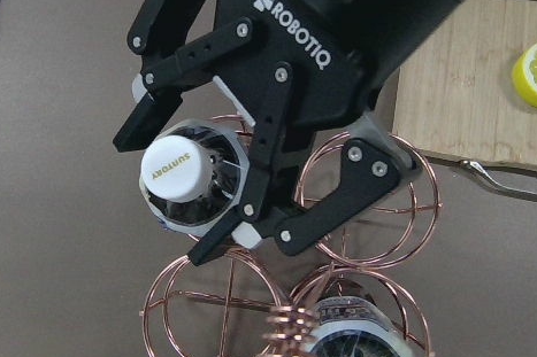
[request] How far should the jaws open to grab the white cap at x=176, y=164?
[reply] 1.4 inches
